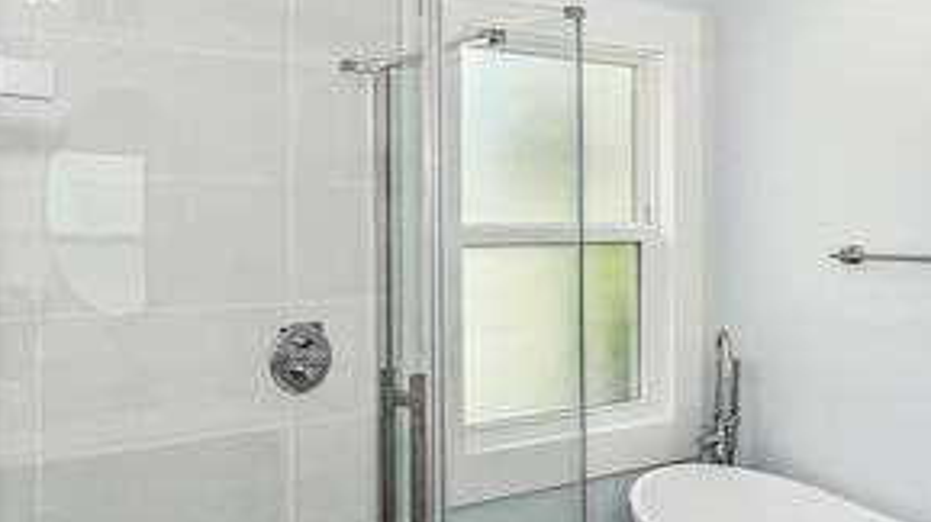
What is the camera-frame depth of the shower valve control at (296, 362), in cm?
203.7
